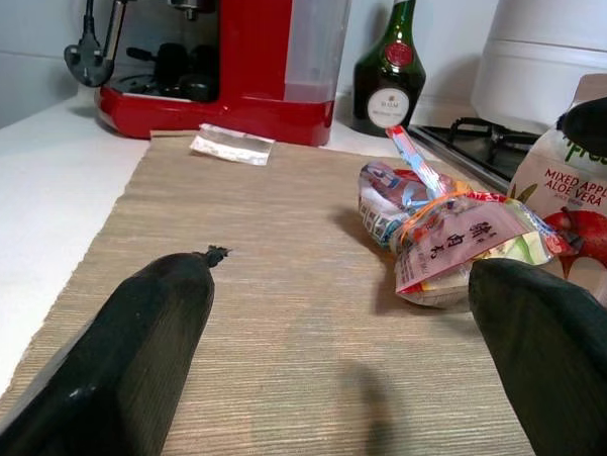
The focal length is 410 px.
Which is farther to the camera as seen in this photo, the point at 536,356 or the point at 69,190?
the point at 69,190

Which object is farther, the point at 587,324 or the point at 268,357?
the point at 268,357

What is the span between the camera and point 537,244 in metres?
0.191

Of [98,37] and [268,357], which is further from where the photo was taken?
[98,37]

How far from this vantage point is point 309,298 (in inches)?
7.54

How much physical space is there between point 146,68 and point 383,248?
1.476 feet

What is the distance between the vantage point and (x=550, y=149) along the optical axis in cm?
22.5

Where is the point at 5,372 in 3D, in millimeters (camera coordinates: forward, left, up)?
(136, 99, -48)

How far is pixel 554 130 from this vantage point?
23.0 cm

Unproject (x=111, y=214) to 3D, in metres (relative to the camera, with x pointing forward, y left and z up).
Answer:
(0.246, 0.115, 0.008)

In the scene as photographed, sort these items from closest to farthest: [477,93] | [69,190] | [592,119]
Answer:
[592,119] → [69,190] → [477,93]

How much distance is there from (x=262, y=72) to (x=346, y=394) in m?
0.343

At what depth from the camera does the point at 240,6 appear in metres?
0.378

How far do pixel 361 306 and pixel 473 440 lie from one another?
0.072 meters

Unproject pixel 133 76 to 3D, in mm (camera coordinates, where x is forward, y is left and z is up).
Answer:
(509, 212, 189)

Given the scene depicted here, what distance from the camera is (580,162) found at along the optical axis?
0.682ft

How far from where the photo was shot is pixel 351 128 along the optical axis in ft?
1.938

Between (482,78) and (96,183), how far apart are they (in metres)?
0.458

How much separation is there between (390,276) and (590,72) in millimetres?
387

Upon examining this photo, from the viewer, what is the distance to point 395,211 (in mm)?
231

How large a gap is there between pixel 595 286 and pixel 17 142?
43.7 cm

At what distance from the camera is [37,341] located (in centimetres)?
14.9

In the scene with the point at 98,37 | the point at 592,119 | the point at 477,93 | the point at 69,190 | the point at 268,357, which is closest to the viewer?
the point at 268,357
